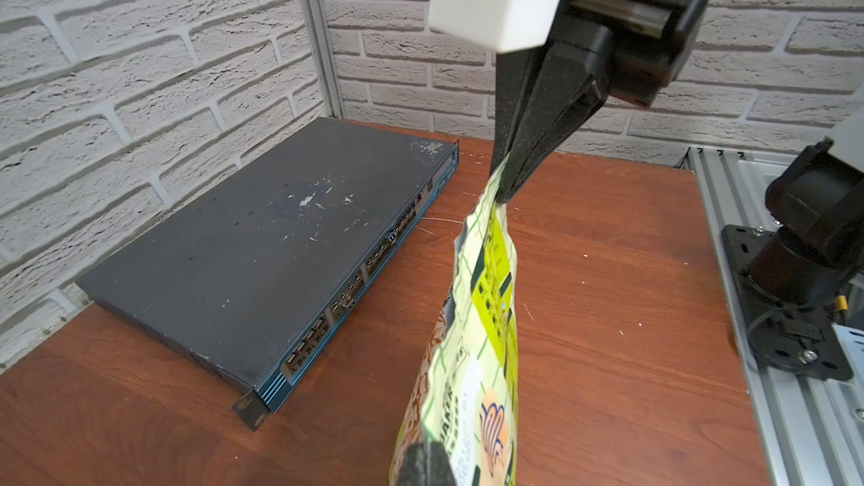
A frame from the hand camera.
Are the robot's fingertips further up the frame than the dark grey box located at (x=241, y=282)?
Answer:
no
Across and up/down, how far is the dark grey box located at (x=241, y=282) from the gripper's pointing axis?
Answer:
left 0.203 meters and down 0.098 meters
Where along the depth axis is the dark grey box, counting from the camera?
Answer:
approximately 0.371 meters
